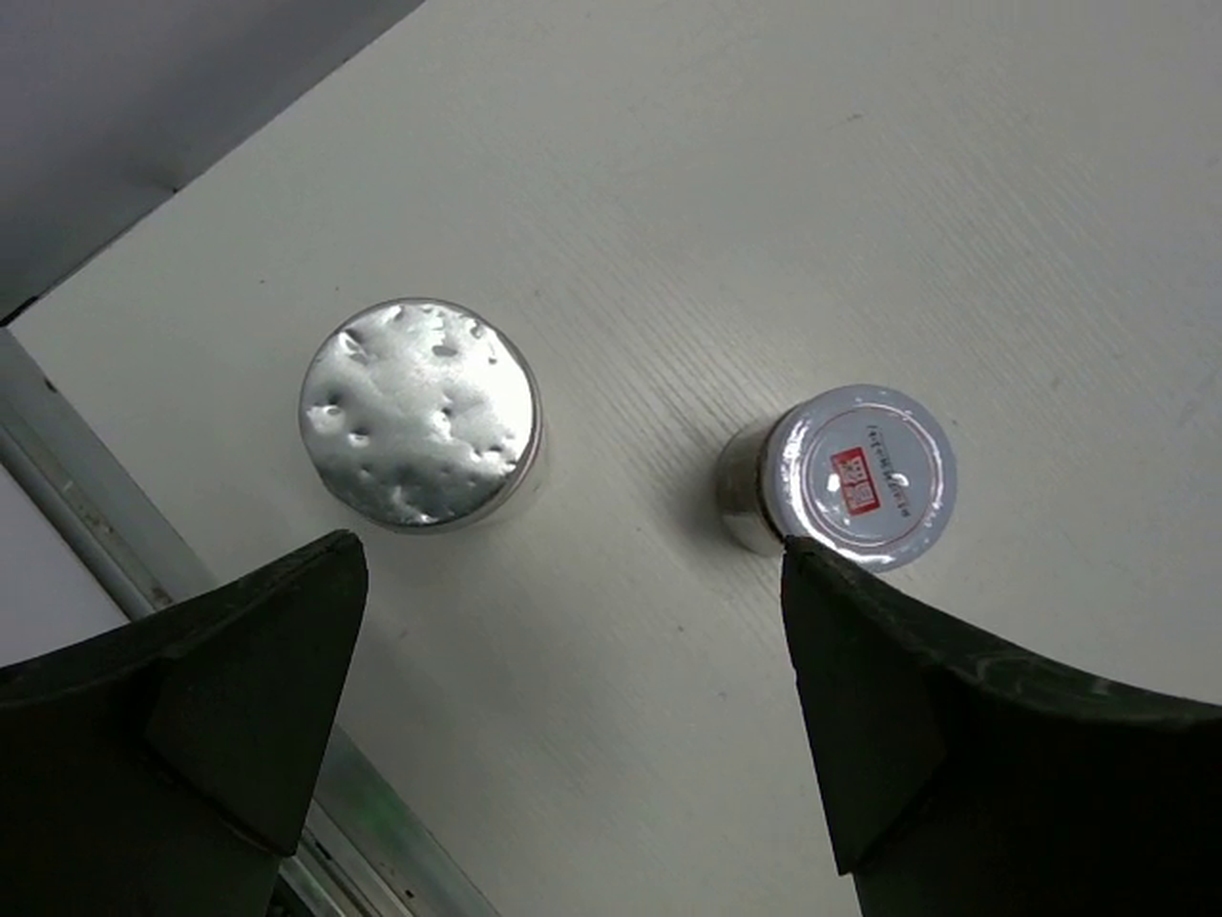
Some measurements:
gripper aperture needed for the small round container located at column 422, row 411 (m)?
approx. 0.058 m
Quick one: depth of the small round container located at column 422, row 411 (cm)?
approx. 18.1 cm
